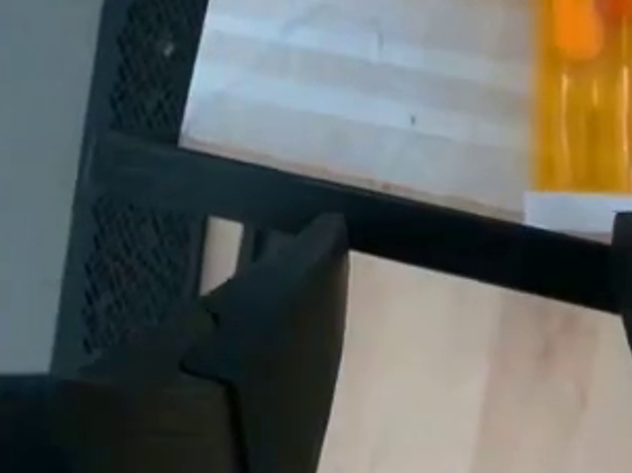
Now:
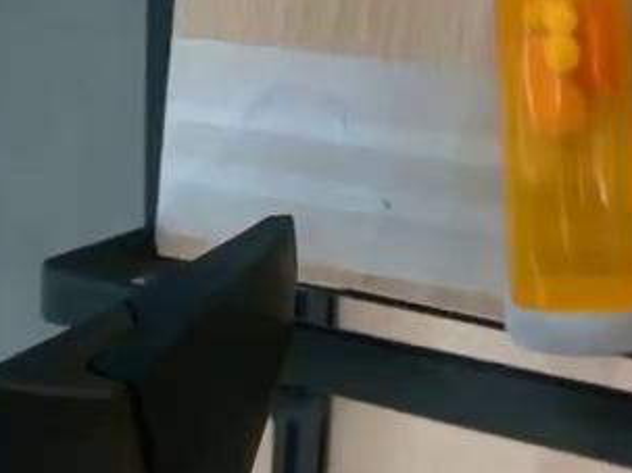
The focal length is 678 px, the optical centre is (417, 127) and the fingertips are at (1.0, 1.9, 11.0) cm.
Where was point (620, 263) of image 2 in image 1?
out of view
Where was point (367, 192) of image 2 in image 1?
[396, 107]
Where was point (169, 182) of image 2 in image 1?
[201, 90]
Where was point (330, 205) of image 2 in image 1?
[359, 118]
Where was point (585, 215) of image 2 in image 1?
[604, 123]
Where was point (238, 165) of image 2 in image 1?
[273, 76]
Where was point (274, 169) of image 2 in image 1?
[307, 82]
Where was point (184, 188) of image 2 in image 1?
[215, 97]
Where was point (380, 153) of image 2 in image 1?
[411, 73]
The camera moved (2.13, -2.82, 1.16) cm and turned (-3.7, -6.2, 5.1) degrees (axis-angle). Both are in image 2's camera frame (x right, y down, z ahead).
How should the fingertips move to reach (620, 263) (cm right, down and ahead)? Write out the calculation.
Same point in image 1: out of view, so can't triangulate
Estimated depth ~ 10.7 cm
Right of the camera = (x - centre x) * depth / focal length = (620 - 417) * 10.7 / 678 = 3.2 cm
Down from the camera = (y - centre y) * depth / focal length = (263 - 127) * 10.7 / 678 = 2.1 cm
From the fingertips = (right, down, depth) - fingertips = (3.2, 2.1, 10.7) - (1.0, 1.9, 11.0) = (2.2, 0.2, -0.3) cm
Would closing now pinch that exact spot? maybe
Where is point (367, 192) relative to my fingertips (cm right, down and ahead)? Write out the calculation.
Same point in image 1: (396, 107)
Lens distortion: small
Without the rotation = (396, 107) rotated by (3.7, 6.2, -5.1) degrees = (466, 62)
Shift in y = 62 - 192 = -130 px
Pixels from centre = 62 - 127 = -65 px
Depth = (focal length * move down - pixels from centre * move ahead) / shift = (678 * (-2.82) - (-65) * 1.16) / (-130) = (-1911.96 - (-75.4)) / (-130) = -1836.56 / (-130) = 14.1 cm
Right of the camera = (x - centre x) * depth / focal length = (367 - 417) * 14.1 / 678 = -1.0 cm
Down from the camera = (y - centre y) * depth / focal length = (192 - 127) * 14.1 / 678 = 1.4 cm
From the fingertips = (right, down, depth) - fingertips = (-1.0, 1.4, 14.1) - (1.0, 1.9, 11.0) = (-2.0, -0.5, 3.1) cm
Would closing now pinch that exact spot? no
